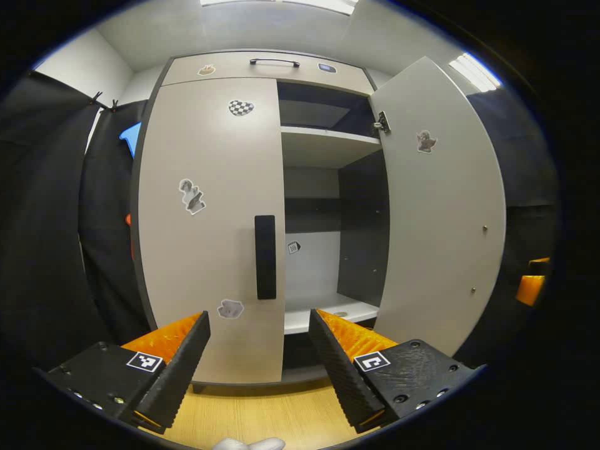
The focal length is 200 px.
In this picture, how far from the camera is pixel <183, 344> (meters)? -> Pixel <183, 344> sits about 0.077 m away.
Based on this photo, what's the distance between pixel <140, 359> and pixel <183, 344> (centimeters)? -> Best guess: 3.1 cm.
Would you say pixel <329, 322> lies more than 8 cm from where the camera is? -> Yep.
